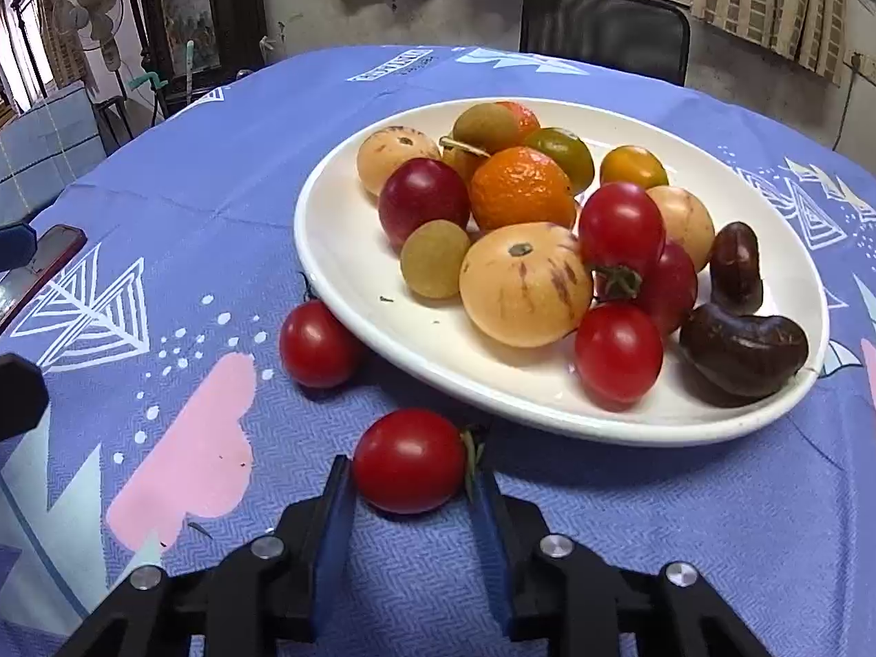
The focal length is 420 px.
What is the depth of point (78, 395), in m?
0.154
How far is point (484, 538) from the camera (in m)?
0.092
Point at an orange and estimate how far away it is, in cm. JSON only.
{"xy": [520, 185], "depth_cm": 14.7}
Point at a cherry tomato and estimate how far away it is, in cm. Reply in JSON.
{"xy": [409, 459], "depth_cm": 10.7}
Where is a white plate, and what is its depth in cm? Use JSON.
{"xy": [489, 368], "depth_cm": 14.1}
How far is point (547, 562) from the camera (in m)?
0.071
